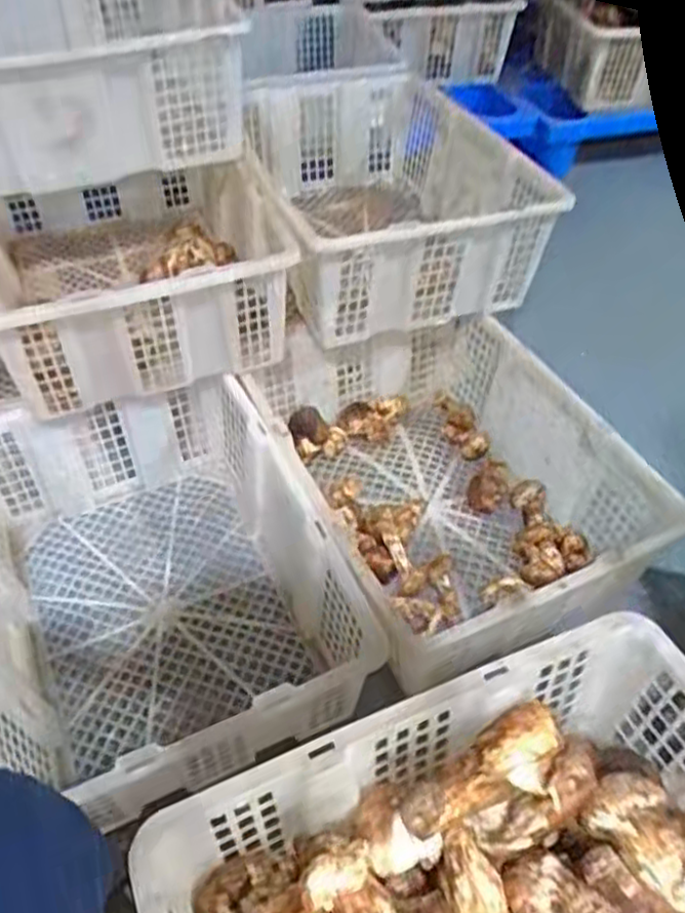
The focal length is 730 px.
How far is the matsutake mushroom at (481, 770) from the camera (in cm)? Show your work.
Edge pixels: (413, 835), (557, 723)
True size ≈ 10.9 cm
Apparent size = √((557 − 413)² + (835 − 723)²) = 182 px
Distance = focal length × true size / apparent size = 730 × 10.9 / 182 = 43.7 cm
